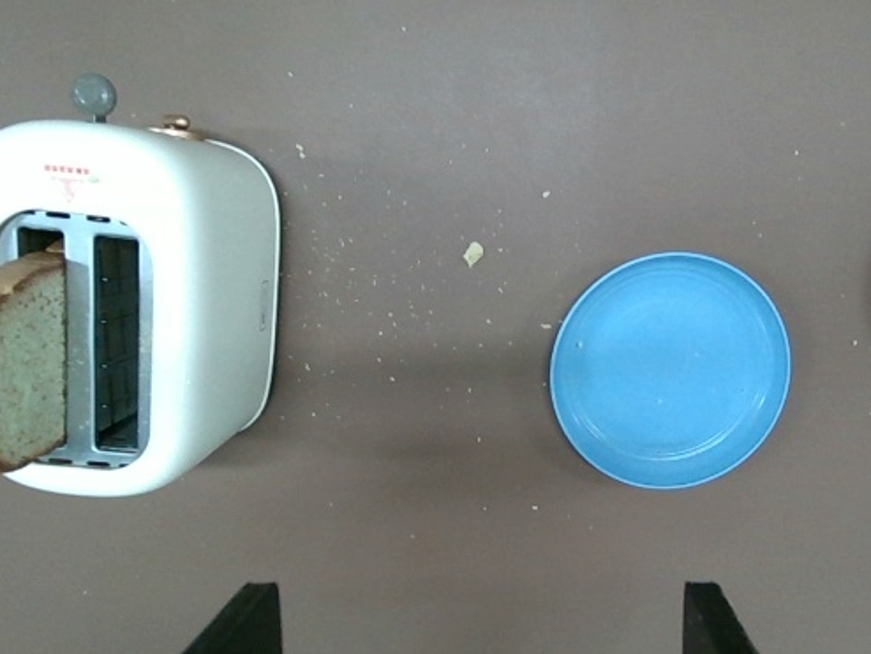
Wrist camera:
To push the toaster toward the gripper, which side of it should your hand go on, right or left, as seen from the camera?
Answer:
Left.
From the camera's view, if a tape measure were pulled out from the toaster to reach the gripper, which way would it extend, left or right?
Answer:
Right.
